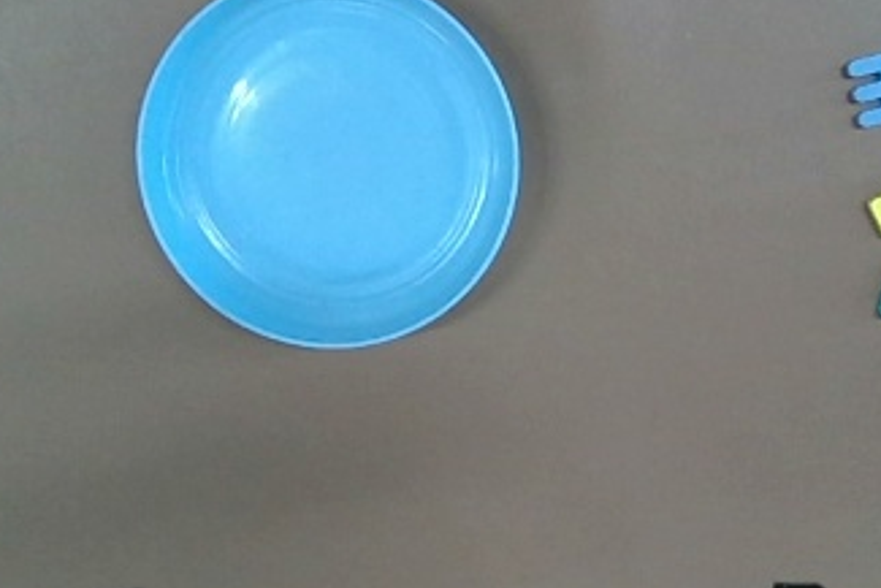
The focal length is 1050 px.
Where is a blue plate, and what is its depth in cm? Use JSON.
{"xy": [326, 128], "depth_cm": 56.0}
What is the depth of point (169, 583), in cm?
60.6
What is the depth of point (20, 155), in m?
0.57
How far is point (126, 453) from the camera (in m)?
0.59
